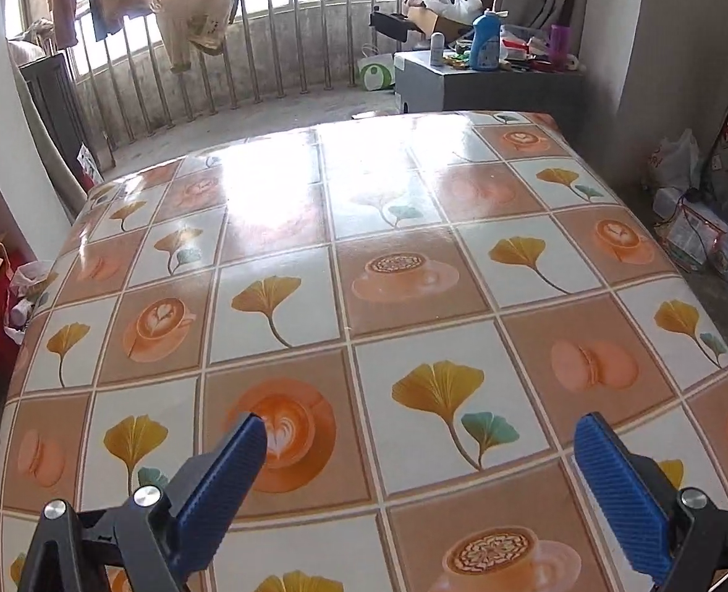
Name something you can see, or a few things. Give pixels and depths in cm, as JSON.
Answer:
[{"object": "glossy orange-and-white tablecloth table", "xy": [355, 281], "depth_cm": 27.6}]

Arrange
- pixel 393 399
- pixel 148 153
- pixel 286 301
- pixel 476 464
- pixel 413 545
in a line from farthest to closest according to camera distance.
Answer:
pixel 148 153 > pixel 286 301 > pixel 393 399 > pixel 476 464 > pixel 413 545

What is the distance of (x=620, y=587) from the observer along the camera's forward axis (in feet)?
0.370

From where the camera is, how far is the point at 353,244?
306mm

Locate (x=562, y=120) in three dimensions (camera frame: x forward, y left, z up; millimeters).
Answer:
(1102, -668, 627)

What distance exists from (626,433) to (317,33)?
2.433 meters

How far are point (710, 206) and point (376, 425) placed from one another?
1.572 m

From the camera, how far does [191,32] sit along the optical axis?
1.633 meters

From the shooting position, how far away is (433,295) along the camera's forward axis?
260 millimetres

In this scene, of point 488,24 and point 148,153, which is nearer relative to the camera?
point 488,24

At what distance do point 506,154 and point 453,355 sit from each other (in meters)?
0.278

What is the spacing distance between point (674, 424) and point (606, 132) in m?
1.302

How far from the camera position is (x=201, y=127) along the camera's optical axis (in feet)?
6.509

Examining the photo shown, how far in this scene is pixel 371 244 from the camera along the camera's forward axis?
30.3cm

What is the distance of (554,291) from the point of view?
24.9 centimetres

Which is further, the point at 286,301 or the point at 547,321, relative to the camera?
the point at 286,301

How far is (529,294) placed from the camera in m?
0.250

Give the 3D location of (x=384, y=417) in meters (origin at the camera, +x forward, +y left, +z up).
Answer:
(0.202, -0.010, -0.067)
